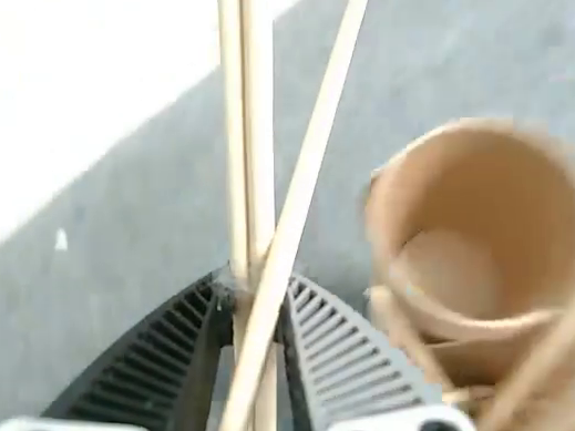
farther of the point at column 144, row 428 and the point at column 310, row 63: The point at column 310, row 63
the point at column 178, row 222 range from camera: 40 centimeters
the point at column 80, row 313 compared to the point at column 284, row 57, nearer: The point at column 80, row 313
